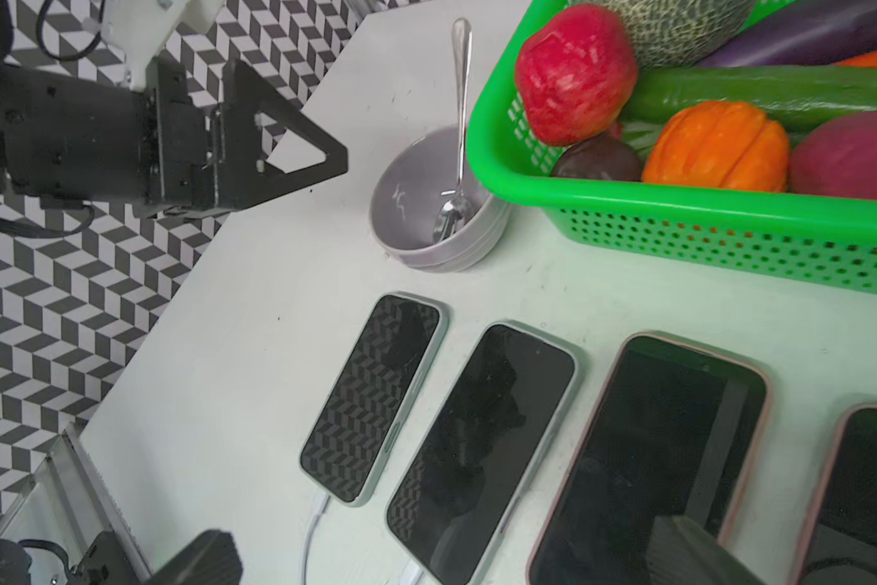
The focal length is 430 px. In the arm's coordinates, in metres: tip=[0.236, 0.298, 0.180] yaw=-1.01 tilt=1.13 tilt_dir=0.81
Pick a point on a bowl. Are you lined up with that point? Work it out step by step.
Bowl: pixel (412, 191)
Going straight down, the gripper lands at: (566, 580)
Offset right in the image ≈ -0.071 m
Offset up in the image ≈ 0.275 m
Image right, in the arm's axes = (cos(yaw), sin(yaw)) = (cos(-1.01), sin(-1.01)) = (0.532, -0.847)
Image up, in the arm's axes = (-sin(yaw), cos(yaw)) = (0.847, 0.532)
Move = offset right * image right + offset up * image up = -0.071 * (0.532, -0.847) + 0.275 * (0.847, 0.532) = (0.195, 0.206) m
Goal = tip + move = (0.236, 0.298) + (0.195, 0.206) = (0.431, 0.504) m
Length of the move = sqrt(0.195^2 + 0.206^2) = 0.284 m
Lined up (within 0.02 m)? 0.284 >= 0.02, so no
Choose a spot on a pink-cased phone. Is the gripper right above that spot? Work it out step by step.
Pink-cased phone: pixel (679, 342)
Going straight down, the gripper lands at: (566, 580)
Offset right in the image ≈ 0.083 m
Offset up in the image ≈ 0.102 m
Image right, in the arm's axes = (cos(yaw), sin(yaw)) = (cos(-1.01), sin(-1.01)) = (0.532, -0.847)
Image up, in the arm's axes = (-sin(yaw), cos(yaw)) = (0.847, 0.532)
Move = offset right * image right + offset up * image up = 0.083 * (0.532, -0.847) + 0.102 * (0.847, 0.532) = (0.131, -0.016) m
Goal = tip + move = (0.236, 0.298) + (0.131, -0.016) = (0.367, 0.282) m
Length of the move = sqrt(0.131^2 + (-0.016)^2) = 0.132 m
Lined up (within 0.02 m)? 0.132 >= 0.02, so no
